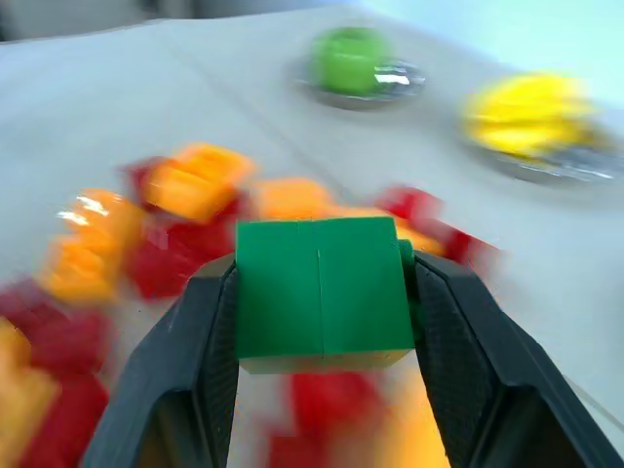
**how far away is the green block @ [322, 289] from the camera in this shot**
0.086 m.

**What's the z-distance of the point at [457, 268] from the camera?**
0.082 m.

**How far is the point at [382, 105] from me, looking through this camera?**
0.436 m.

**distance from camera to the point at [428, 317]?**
0.081 m.

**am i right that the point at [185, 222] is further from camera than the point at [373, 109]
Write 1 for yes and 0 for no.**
0

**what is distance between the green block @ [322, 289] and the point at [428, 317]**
0.023 m.

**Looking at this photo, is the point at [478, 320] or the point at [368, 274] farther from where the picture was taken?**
The point at [368, 274].

